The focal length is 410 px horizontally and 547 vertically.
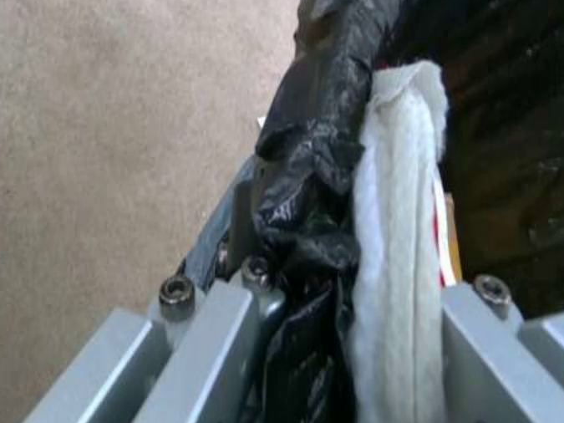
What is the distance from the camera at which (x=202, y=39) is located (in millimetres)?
765

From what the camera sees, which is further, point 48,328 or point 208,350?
point 48,328

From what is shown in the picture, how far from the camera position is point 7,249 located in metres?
0.438

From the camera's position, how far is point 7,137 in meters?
0.484

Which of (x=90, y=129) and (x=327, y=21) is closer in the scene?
(x=327, y=21)

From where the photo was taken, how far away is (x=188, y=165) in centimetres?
62.5

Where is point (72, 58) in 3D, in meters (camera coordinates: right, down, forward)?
(-0.311, -0.170, 0.581)

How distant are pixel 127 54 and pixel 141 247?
265 millimetres

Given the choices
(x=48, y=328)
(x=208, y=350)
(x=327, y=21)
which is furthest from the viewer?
(x=48, y=328)

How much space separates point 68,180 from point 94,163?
40mm

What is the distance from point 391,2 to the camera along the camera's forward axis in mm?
135

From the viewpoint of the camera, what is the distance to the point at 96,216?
1.674 ft

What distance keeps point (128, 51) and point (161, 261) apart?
0.942ft

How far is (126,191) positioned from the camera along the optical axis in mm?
549

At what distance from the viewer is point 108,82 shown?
602 millimetres

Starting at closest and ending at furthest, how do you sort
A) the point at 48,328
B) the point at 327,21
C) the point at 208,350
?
the point at 208,350 → the point at 327,21 → the point at 48,328

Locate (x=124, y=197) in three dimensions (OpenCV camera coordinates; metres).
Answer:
(-0.213, -0.014, 0.542)

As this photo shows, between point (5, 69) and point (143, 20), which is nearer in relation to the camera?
point (5, 69)

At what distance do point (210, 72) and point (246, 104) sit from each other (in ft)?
0.262

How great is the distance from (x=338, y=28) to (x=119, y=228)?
1.517 ft

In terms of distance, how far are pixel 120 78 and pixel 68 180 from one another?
167 millimetres

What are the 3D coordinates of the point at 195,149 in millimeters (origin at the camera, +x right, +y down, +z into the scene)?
(-137, -76, 647)

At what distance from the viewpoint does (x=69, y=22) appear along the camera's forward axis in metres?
0.605
